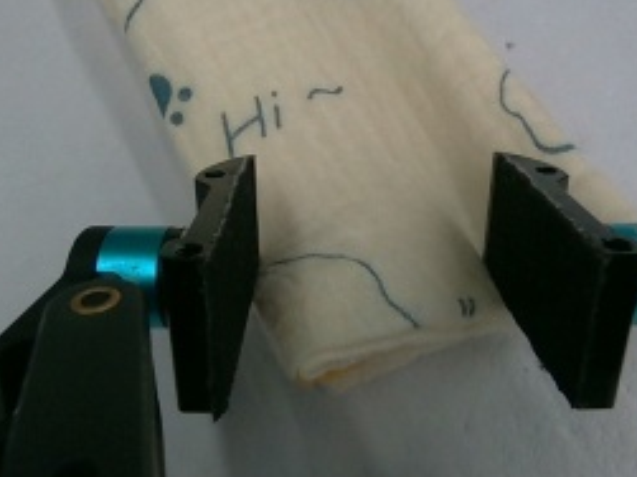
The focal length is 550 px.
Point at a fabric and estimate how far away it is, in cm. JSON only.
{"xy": [323, 69], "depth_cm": 12.7}
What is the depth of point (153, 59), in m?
0.138
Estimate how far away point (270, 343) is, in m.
0.098
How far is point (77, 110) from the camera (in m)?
0.134
